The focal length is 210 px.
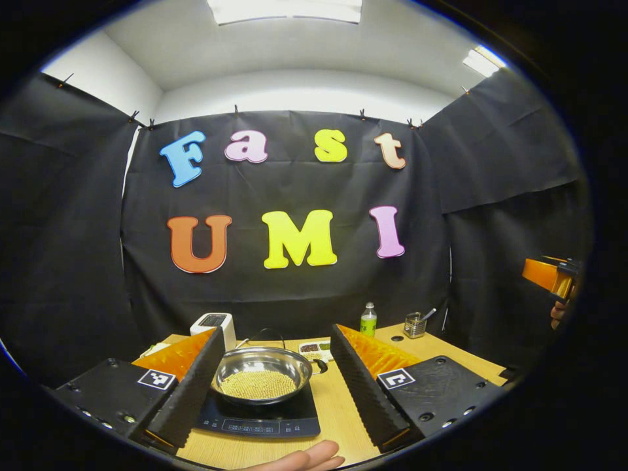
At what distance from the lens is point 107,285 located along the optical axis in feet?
1.80

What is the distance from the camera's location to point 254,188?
3.173ft

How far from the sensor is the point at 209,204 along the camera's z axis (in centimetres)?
90.4

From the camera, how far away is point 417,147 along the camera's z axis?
44.80 inches

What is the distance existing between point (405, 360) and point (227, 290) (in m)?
0.90

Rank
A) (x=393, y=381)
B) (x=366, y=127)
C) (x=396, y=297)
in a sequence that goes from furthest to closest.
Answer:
(x=366, y=127), (x=396, y=297), (x=393, y=381)

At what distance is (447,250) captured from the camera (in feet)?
3.31

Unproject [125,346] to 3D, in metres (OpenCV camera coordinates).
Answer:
(-0.816, 0.580, 0.514)

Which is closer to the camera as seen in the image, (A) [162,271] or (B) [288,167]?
(A) [162,271]

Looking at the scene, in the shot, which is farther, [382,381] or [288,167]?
[288,167]

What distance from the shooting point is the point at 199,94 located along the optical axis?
1.06 metres

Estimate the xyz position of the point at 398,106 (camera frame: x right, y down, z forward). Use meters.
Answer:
(0.742, -1.175, 1.294)

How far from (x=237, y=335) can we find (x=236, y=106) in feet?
4.95

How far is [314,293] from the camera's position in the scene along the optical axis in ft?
3.06

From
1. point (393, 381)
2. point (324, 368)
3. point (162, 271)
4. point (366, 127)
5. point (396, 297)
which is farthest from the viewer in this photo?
point (366, 127)

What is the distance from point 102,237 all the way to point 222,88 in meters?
1.43

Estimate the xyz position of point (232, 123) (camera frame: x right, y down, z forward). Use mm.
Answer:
(-451, -757, 1005)

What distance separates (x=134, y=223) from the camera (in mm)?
772

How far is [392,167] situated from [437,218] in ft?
1.36

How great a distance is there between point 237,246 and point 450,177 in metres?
1.25

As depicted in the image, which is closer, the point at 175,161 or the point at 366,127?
the point at 175,161

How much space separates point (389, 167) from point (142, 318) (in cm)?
159.7

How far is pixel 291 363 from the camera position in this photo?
46.2 cm
